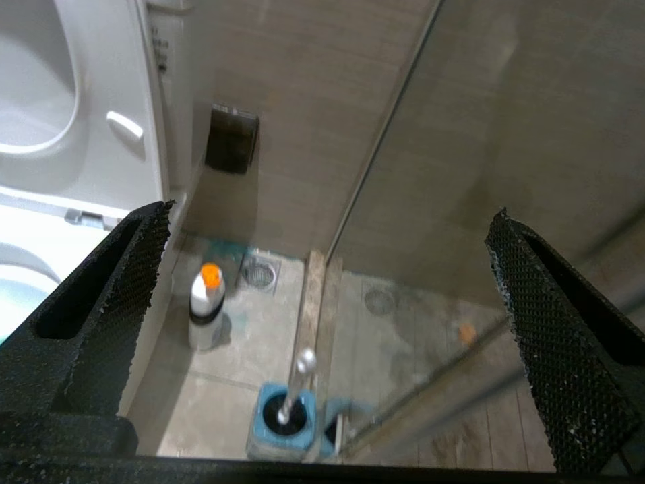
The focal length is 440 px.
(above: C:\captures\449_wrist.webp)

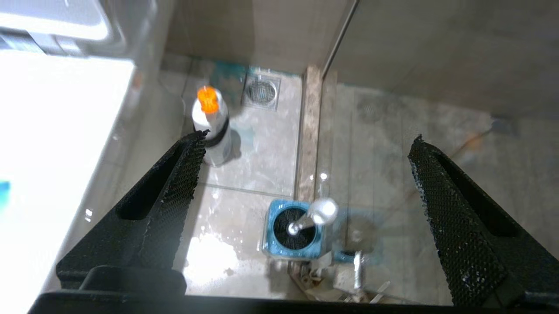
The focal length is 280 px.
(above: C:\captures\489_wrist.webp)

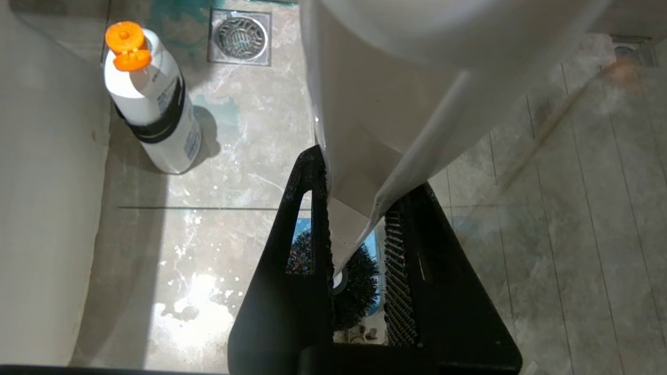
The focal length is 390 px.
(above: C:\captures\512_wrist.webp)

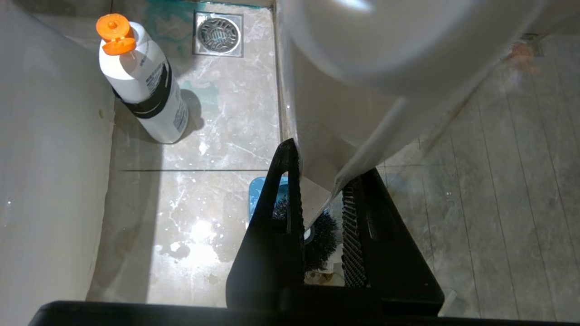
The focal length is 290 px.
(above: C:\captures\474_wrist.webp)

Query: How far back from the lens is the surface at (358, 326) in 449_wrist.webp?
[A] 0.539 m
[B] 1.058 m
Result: B
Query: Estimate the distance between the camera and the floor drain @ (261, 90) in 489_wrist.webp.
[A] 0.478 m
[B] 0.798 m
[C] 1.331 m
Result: B
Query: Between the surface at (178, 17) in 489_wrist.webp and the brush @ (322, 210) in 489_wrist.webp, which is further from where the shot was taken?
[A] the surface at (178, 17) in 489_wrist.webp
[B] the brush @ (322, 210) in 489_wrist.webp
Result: A
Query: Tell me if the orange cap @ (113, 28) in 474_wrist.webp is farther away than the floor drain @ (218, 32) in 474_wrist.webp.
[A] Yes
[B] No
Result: B
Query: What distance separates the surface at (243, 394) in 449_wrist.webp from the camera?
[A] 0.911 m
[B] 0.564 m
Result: A
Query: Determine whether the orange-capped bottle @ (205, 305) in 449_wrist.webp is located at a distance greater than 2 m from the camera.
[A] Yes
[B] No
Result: B
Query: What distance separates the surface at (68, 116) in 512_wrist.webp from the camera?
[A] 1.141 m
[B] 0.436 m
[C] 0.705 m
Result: B
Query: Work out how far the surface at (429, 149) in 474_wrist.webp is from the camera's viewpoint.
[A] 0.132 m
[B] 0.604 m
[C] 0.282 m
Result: B
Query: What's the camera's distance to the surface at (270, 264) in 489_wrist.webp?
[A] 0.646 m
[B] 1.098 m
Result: A
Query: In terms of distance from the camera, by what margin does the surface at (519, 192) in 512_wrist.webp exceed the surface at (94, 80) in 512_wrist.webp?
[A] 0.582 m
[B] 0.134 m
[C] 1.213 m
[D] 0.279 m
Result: B
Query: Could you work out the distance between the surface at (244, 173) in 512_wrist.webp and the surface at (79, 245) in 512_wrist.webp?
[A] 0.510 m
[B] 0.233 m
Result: B
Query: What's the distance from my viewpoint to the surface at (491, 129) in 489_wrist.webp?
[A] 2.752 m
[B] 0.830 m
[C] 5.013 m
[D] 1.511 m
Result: B
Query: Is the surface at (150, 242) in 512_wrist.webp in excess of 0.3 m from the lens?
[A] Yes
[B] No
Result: A
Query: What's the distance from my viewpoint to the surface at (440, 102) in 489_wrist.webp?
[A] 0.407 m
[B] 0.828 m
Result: B
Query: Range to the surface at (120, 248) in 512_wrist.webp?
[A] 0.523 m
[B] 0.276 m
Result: A
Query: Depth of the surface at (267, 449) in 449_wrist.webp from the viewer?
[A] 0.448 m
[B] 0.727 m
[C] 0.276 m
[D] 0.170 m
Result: B
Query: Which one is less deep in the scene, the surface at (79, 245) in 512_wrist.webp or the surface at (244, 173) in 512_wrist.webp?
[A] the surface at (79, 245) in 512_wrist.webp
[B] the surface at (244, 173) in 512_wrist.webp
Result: A
